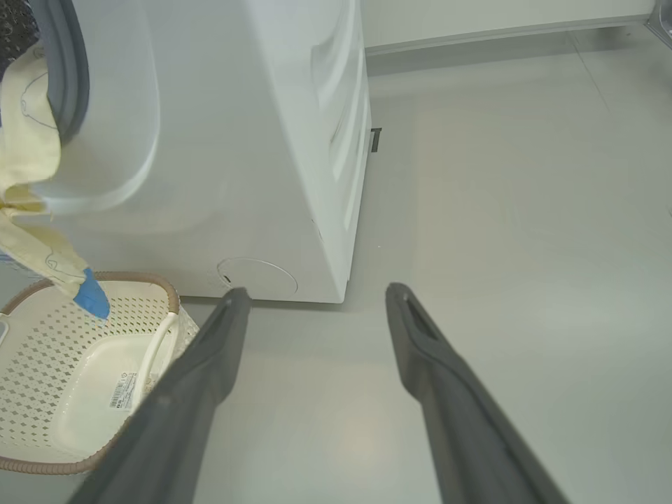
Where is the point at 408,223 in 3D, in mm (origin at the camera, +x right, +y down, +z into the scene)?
(119, -47, 574)

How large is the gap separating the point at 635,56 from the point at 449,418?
1.014 meters

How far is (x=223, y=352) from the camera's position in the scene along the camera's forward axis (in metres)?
0.082

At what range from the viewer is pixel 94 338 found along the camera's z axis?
1.757ft

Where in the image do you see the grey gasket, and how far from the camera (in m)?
(71, 69), 0.259 m

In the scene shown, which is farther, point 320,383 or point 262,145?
point 320,383

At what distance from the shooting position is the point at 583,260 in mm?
485

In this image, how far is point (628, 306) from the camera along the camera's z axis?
0.438 m

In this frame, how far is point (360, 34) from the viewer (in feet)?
1.823

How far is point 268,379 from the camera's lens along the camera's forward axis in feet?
1.518

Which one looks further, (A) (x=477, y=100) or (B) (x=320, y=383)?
(A) (x=477, y=100)

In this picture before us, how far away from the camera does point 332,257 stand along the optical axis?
15.89 inches

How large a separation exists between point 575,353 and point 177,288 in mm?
538

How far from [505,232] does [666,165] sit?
0.964 ft

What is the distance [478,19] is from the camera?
2.433ft

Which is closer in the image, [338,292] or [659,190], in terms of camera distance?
[338,292]

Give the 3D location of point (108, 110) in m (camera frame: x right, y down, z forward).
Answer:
(-0.200, -0.125, 0.290)

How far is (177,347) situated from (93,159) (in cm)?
21.9
